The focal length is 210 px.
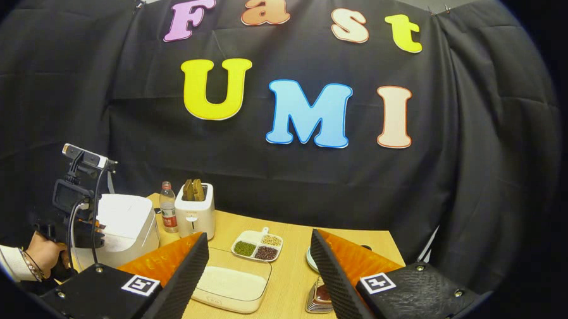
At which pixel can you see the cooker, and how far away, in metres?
[126, 225], 0.357 metres

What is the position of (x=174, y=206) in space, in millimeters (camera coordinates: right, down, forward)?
(-342, 176, 563)

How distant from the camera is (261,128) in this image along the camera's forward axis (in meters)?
0.808

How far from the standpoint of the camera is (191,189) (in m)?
0.619

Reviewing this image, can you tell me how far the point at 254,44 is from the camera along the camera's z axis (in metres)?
0.746

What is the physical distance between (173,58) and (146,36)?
295 millimetres

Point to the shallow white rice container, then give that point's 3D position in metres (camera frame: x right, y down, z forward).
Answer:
(231, 288), at (-0.114, 0.361, 0.391)

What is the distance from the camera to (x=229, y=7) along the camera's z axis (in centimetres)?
70.8

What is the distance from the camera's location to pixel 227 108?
0.790 m

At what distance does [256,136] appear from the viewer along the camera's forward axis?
81.4cm

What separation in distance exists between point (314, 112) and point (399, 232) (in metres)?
0.745

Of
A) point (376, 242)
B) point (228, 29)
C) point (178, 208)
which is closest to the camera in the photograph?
point (178, 208)

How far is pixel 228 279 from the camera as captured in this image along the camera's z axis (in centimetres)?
42.3

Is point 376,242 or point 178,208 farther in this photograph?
point 376,242

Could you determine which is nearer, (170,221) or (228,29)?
(170,221)

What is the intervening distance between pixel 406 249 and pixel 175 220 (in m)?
1.036

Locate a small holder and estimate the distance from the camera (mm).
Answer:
[321,297], 326 mm

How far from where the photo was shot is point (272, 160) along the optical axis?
828 millimetres

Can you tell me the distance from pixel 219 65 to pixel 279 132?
42.9 centimetres

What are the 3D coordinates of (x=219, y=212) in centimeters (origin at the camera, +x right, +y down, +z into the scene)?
(-26.3, 25.6, 79.8)
